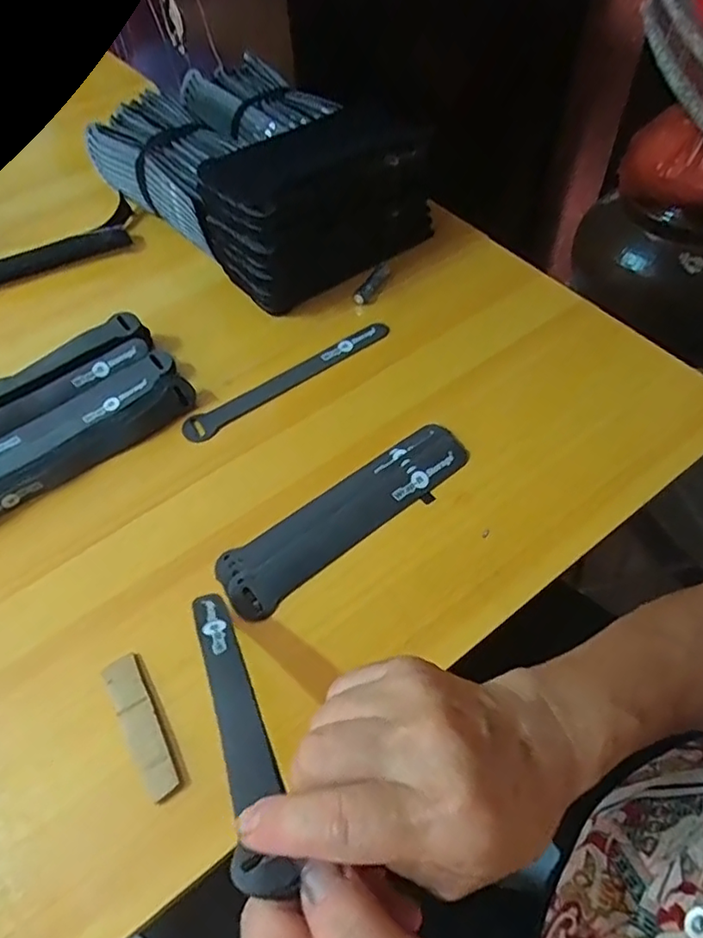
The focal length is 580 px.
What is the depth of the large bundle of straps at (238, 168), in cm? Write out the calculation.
Endpoints: (85, 134), (432, 233)
Physical size ≈ 35.5 cm
Size in pixels = √((432 - 85)² + (233 - 134)²) = 361 px
Distance = focal length · physical size / size in pixels = 580 · 35.5 / 361 = 57.0 cm
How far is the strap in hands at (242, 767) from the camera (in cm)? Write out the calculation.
Endpoints: (220, 597), (264, 898)
Physical size ≈ 14.6 cm
Size in pixels = √((264 - 220)² + (898 - 597)²) = 304 px
Distance = focal length · physical size / size in pixels = 580 · 14.6 / 304 = 27.9 cm
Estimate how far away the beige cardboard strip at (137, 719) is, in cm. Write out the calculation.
Endpoints: (117, 659), (168, 797)
Physical size ≈ 8.7 cm
Size in pixels = √((168 - 117)² + (797 - 659)²) = 147 px
Distance = focal length · physical size / size in pixels = 580 · 8.7 / 147 = 34.3 cm
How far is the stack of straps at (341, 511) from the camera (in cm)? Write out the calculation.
Endpoints: (226, 597), (464, 446)
Physical size ≈ 20.0 cm
Size in pixels = √((464 - 226)² + (597 - 446)²) = 282 px
Distance = focal length · physical size / size in pixels = 580 · 20.0 / 282 = 41.1 cm
